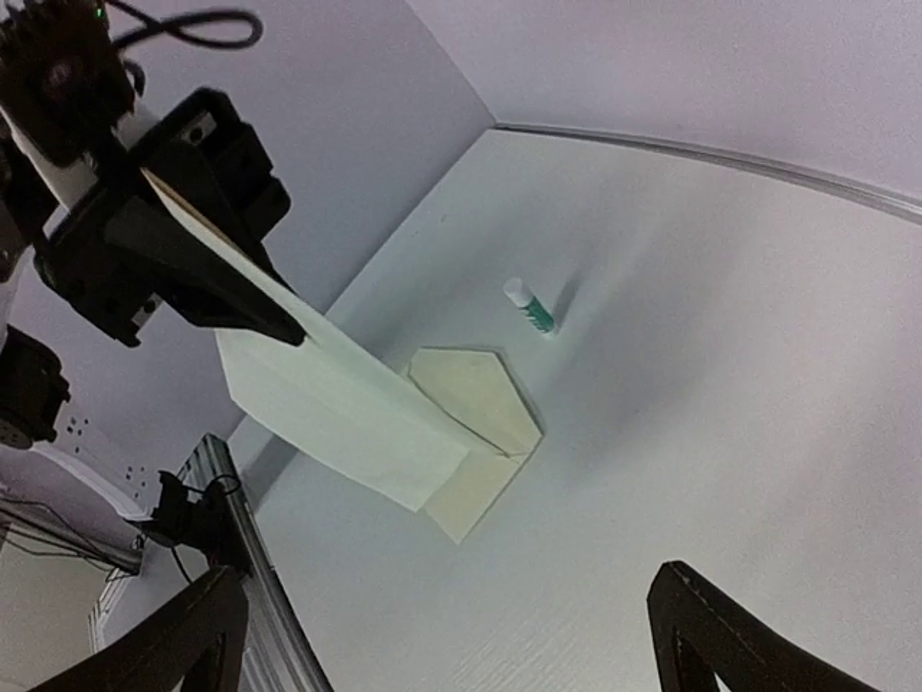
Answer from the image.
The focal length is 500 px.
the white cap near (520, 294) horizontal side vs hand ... right
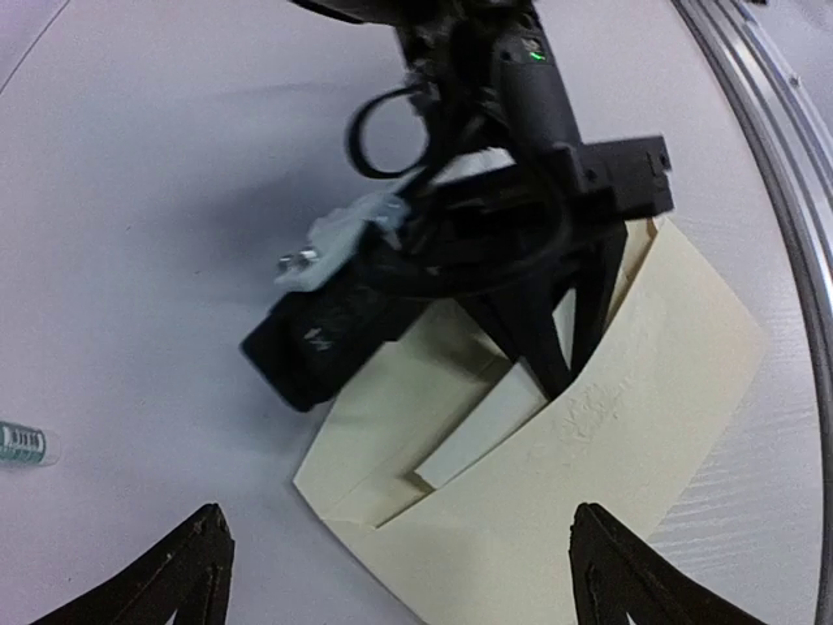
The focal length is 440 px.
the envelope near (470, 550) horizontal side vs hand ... right
